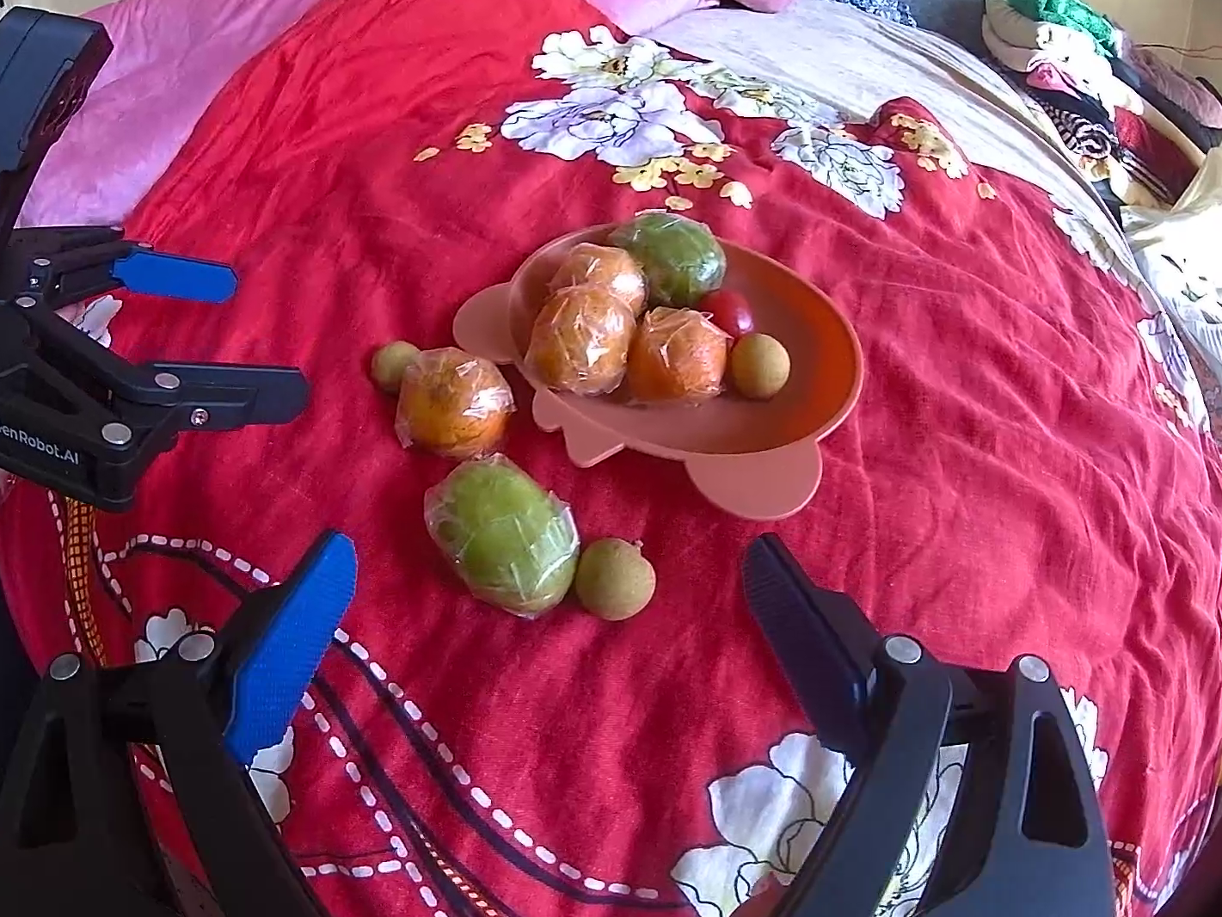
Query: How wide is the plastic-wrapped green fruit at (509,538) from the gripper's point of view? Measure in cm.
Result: 4 centimeters
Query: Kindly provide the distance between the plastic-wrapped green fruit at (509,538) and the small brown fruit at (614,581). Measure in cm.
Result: 3 centimeters
